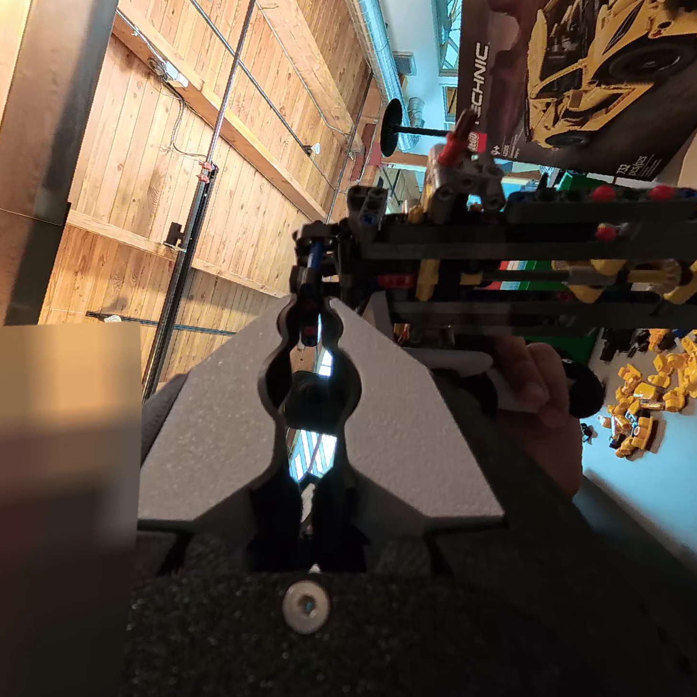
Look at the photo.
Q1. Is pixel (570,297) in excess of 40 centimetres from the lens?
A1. no

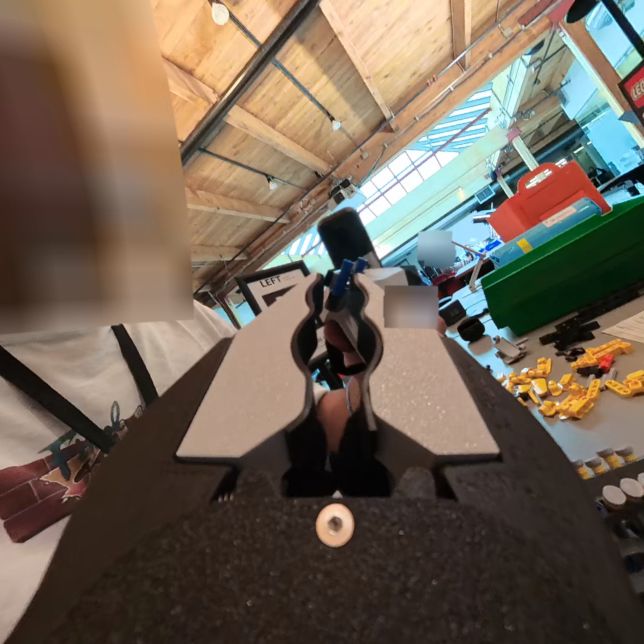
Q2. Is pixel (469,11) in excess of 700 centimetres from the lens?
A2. no

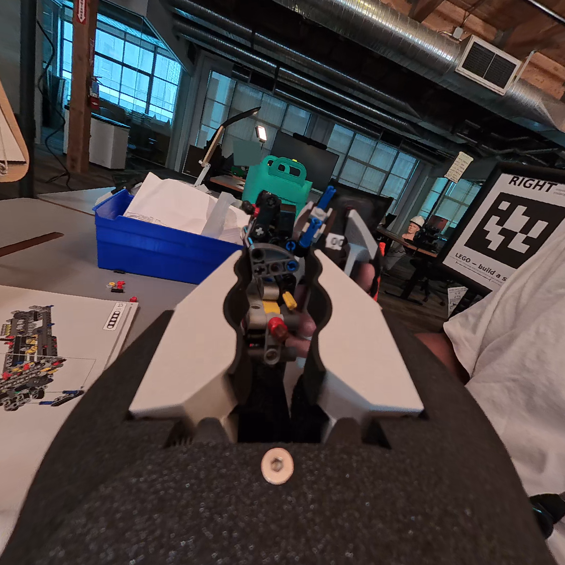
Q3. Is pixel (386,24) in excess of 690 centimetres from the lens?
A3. no

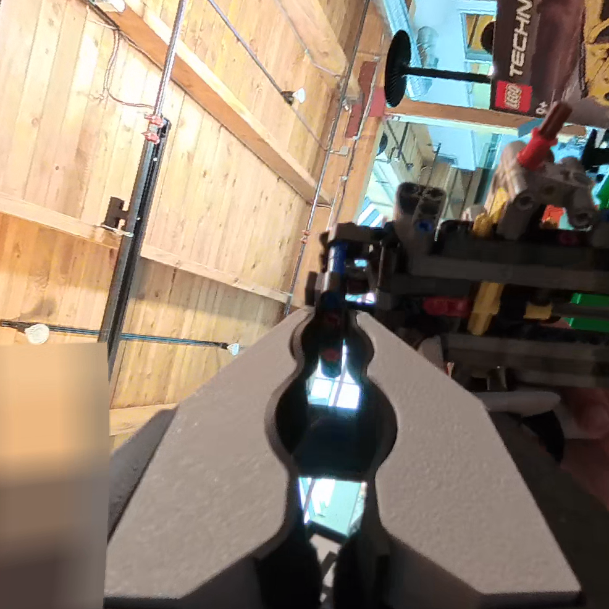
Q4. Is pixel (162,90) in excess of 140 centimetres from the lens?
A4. yes

